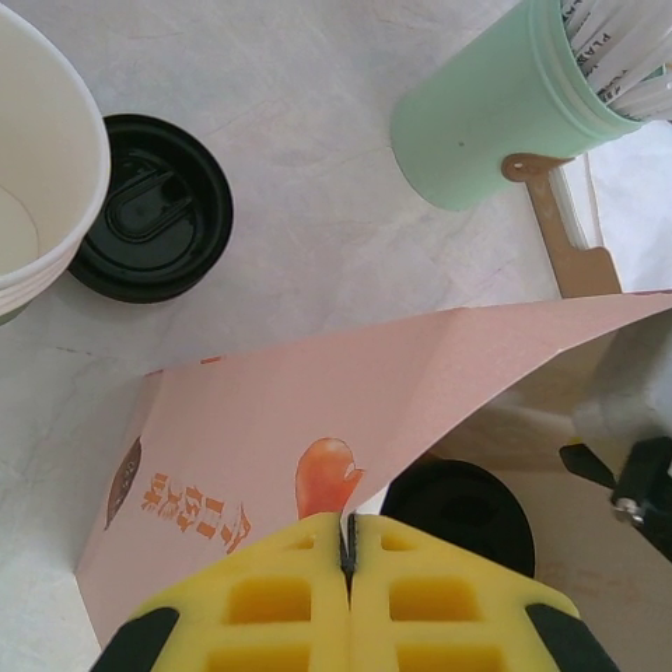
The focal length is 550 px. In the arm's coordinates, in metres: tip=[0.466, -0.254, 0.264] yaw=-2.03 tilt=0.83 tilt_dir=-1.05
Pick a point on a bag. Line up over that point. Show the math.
Bag: at (326, 406)
Spot straight below the gripper: (243, 517)
Gap right in the image ≈ 0.013 m
Gap up in the image ≈ 0.026 m
Image right, in the arm's axes = (cos(yaw), sin(yaw)) = (cos(-2.03), sin(-2.03)) = (-0.443, -0.896)
Image up, in the arm's axes = (-sin(yaw), cos(yaw)) = (0.896, -0.443)
Move = gap right × image right + gap up × image up = 0.013 × (-0.443, -0.896) + 0.026 × (0.896, -0.443) = (0.018, -0.023) m
Target = tip + move = (0.466, -0.254) + (0.018, -0.023) = (0.484, -0.277) m
Length of the move = √(0.018² + (-0.023)²) = 0.029 m
Lined up to begin with (within 0.02 m)? 0.029 ≥ 0.02, so no
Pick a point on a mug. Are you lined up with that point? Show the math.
Mug: at (486, 118)
Spot straight below the gripper: (243, 517)
Gap right in the image ≈ 0.193 m
Gap up in the image ≈ 0.227 m
Image right, in the arm's axes = (cos(yaw), sin(yaw)) = (cos(-2.03), sin(-2.03)) = (-0.443, -0.896)
Image up, in the arm's axes = (-sin(yaw), cos(yaw)) = (0.896, -0.443)
Move = gap right × image right + gap up × image up = 0.193 × (-0.443, -0.896) + 0.227 × (0.896, -0.443) = (0.118, -0.273) m
Target = tip + move = (0.466, -0.254) + (0.118, -0.273) = (0.584, -0.527) m
Length of the move = √(0.118² + (-0.273)²) = 0.297 m
Lined up (within 0.02 m)? 0.297 ≥ 0.02, so no
